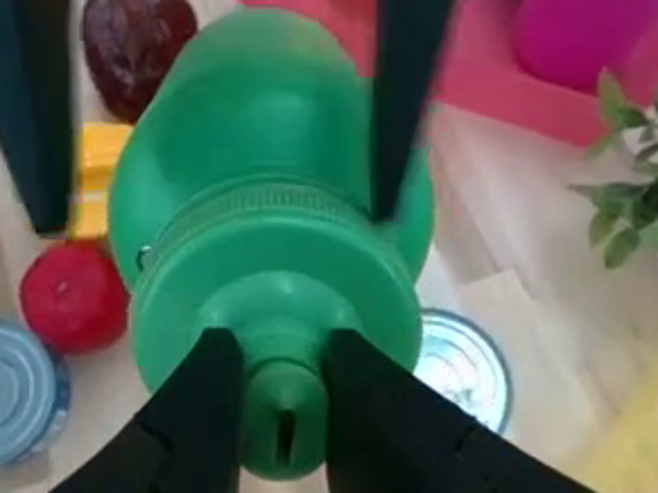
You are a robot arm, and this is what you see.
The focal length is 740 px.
Could you tell me how far apart point x=338, y=71 and point x=505, y=50 really are? -> 38.5 centimetres.
Can you tell how far point x=516, y=7 is from the camera? -> 51.4 centimetres.
camera to point x=48, y=16 distance pls -> 12.5 centimetres.
Does point x=202, y=209 fall at a range of less than 8.7 centimetres from the camera? -> No.
